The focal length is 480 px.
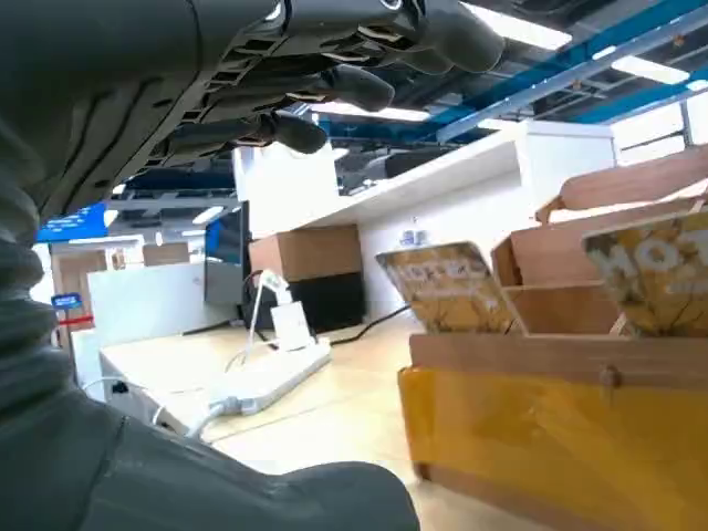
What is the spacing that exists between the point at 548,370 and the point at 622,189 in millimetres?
158

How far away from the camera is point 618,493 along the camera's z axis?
139 millimetres

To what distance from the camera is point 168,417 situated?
44.4 cm

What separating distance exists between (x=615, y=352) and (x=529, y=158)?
441mm

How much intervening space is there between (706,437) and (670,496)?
0.071ft

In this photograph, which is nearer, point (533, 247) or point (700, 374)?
point (700, 374)

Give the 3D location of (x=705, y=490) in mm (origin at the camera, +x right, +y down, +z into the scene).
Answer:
(94, 61, 119)

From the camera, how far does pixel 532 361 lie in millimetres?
162

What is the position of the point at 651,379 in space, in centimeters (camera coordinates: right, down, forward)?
(8.5, 3.3, 12.9)

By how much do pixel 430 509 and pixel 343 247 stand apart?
0.912 meters

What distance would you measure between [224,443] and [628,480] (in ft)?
0.863

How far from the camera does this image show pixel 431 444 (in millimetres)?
208

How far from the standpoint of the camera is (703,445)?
0.390 ft

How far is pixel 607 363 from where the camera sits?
14.0cm

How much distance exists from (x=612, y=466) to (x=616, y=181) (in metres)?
0.182

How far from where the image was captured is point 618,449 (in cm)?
13.8

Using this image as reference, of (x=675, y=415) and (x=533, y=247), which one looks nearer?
(x=675, y=415)

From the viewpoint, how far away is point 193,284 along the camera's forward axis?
1.527 meters

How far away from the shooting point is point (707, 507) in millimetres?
119

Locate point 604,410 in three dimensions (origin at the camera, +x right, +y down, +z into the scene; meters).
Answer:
(0.078, 0.045, 0.141)
